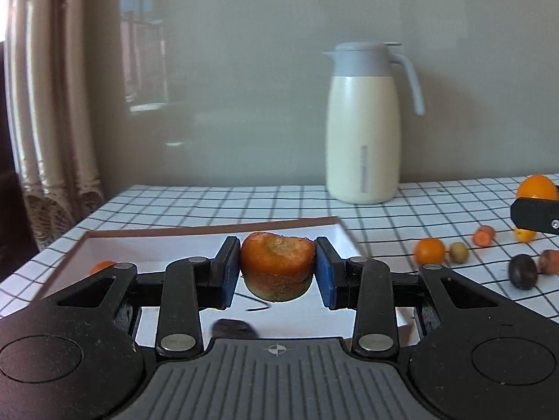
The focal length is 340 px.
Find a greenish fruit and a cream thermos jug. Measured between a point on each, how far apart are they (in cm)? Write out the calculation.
Greenish fruit: pixel (458, 252), depth: about 35.3 cm
Cream thermos jug: pixel (364, 128), depth: about 52.6 cm
Offset in the image plane: about 18.1 cm
Depth offset = 52.6 - 35.3 = 17.3 cm
Total distance = sqrt(offset in the image plane^2 + depth offset^2) = sqrt(18.1^2 + 17.3^2) = 25.0 cm
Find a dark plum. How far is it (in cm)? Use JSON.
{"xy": [522, 271], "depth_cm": 27.8}
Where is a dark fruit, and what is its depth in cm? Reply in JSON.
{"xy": [233, 327], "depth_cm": 25.5}
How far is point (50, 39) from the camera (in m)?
0.564
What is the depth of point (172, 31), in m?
0.652
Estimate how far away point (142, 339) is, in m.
0.258
